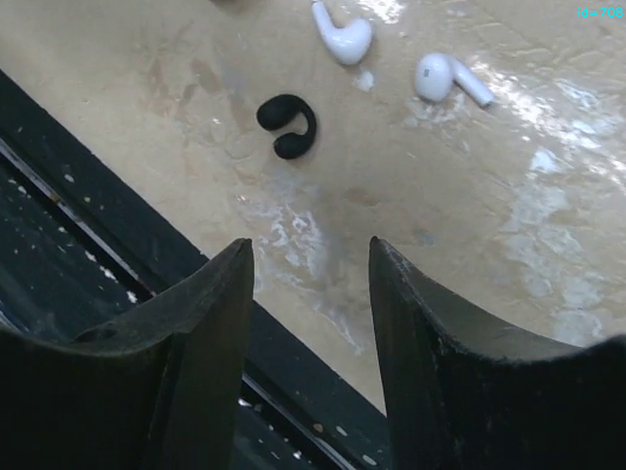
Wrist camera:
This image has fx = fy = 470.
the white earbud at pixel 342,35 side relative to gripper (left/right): right
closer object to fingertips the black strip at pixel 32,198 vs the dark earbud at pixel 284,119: the dark earbud
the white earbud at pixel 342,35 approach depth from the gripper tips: 0.082 m
